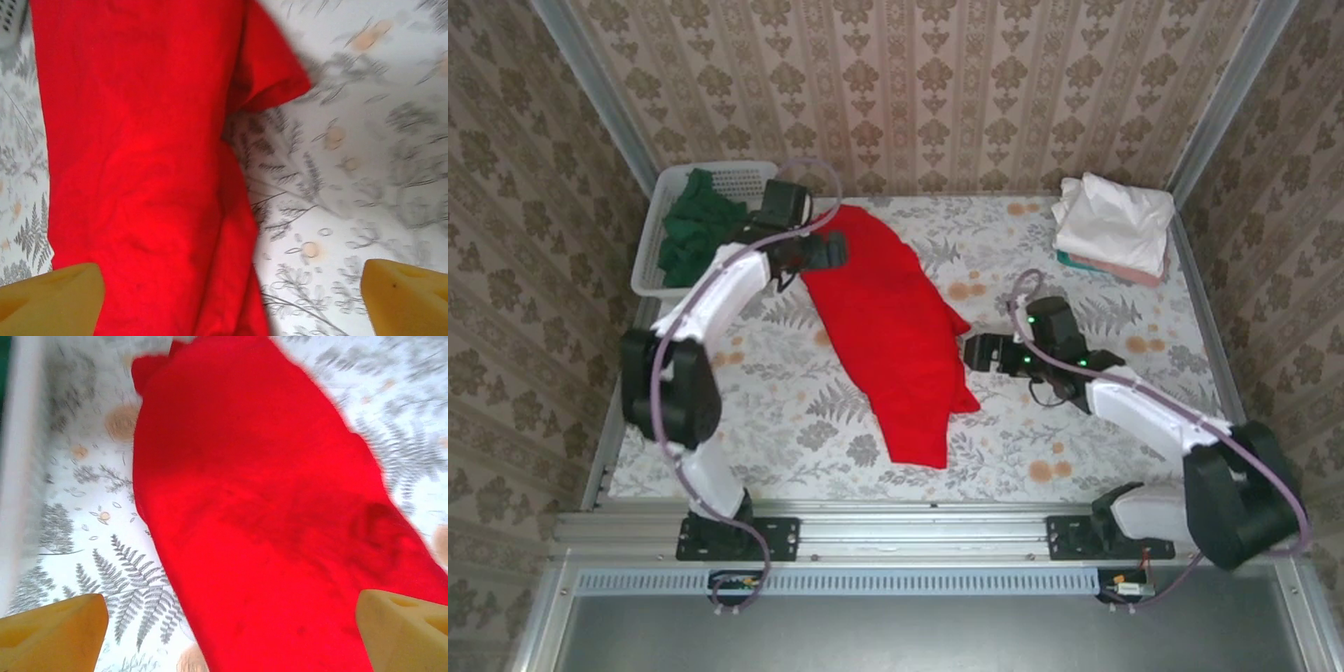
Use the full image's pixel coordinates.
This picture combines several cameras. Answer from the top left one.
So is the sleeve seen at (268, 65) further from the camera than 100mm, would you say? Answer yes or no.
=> yes
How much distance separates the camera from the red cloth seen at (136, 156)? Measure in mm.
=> about 187mm
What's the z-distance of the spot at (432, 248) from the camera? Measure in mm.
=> about 141mm
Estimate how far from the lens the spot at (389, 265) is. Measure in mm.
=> about 84mm
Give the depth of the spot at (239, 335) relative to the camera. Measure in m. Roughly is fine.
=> about 0.17m
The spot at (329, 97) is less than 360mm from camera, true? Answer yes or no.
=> yes
